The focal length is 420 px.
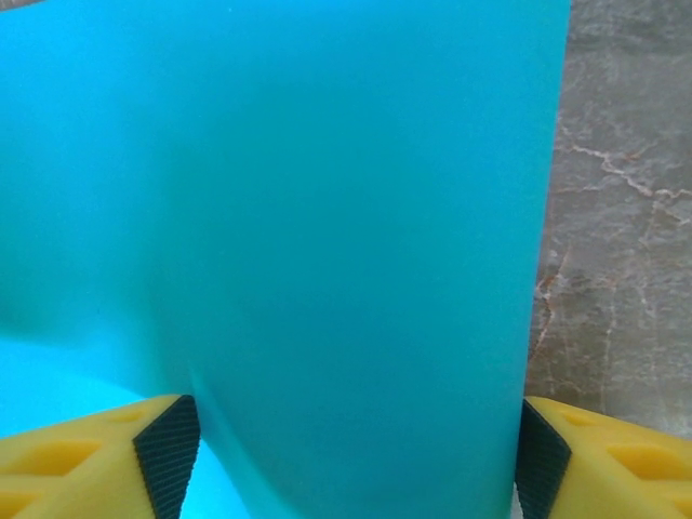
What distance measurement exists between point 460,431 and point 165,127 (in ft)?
0.29

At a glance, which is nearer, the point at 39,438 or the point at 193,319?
the point at 39,438

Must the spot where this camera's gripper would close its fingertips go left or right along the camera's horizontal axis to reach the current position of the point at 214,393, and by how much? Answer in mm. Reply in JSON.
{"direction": "left", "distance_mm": 33}

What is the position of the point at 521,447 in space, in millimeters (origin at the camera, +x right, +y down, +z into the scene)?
(35, 39, 85)

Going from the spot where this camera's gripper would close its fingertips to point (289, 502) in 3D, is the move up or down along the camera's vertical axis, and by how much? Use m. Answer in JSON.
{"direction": "down", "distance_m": 0.026}

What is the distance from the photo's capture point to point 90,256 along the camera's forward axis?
9.5cm

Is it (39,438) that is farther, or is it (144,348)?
(144,348)

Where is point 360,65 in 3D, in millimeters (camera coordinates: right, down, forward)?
(2, -34, 76)

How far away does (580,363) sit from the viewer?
0.287ft

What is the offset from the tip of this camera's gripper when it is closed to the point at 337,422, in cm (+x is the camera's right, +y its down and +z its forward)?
(-0.3, 0.3, 0.3)

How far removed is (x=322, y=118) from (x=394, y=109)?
1.3cm

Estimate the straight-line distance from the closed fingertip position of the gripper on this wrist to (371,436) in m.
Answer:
0.007

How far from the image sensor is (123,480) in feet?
0.21

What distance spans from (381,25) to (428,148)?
0.02 meters

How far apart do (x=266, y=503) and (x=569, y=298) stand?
87 mm

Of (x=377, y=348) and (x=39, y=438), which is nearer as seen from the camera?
(x=39, y=438)

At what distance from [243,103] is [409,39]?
3.3cm

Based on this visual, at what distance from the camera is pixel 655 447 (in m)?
0.07

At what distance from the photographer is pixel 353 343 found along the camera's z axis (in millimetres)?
90

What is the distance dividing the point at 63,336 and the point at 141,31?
7.3 cm

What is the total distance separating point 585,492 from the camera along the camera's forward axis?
63mm

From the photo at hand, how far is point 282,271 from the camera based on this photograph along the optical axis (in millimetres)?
89

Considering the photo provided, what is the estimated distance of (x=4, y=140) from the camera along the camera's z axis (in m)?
0.09

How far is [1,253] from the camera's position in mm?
98

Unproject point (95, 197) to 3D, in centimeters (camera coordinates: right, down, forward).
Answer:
(-5.5, -1.3, 9.1)
